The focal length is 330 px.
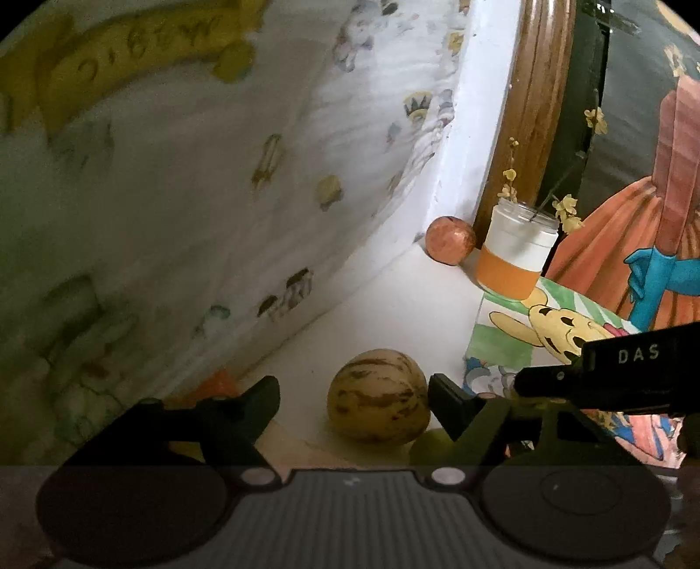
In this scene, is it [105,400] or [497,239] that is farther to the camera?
[497,239]

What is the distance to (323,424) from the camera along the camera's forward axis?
0.552 feet

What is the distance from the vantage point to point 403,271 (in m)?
0.358

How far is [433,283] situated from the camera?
0.353m

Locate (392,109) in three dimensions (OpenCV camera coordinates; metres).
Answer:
(0.023, -0.109, 0.161)

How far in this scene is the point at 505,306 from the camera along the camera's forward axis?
344mm

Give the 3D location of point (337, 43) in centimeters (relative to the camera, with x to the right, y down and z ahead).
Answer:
(-0.7, -12.2, 11.8)

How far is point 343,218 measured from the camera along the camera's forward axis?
173 mm

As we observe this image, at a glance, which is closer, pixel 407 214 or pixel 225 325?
pixel 225 325

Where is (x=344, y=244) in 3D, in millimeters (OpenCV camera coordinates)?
(-5, -33, 185)

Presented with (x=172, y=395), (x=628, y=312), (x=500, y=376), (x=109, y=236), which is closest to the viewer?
(x=109, y=236)

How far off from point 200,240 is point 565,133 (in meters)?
0.689

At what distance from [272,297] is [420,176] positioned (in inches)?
11.19

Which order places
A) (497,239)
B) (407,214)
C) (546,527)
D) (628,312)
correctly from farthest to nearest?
(628,312), (407,214), (497,239), (546,527)

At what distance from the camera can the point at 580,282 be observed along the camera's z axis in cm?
58.2

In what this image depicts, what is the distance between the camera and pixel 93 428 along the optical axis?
7.2 centimetres

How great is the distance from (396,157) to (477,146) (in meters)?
0.294

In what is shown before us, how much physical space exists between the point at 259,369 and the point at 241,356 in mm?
22

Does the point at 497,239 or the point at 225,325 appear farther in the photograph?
the point at 497,239

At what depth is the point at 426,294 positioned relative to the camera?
0.327m

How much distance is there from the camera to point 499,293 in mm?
356

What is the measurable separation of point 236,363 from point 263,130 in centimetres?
12.3

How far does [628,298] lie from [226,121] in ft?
2.610
